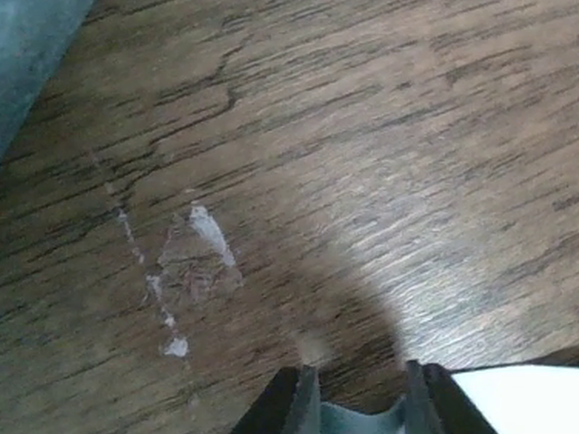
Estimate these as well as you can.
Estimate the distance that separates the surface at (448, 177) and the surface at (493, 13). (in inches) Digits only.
1.1
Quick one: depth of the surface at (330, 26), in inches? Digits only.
3.4
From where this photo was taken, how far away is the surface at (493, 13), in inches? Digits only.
3.6
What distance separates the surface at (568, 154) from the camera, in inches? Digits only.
3.8
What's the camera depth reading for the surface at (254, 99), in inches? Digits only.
3.5
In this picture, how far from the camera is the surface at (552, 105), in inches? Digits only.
3.7
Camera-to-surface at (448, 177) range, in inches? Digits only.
3.7
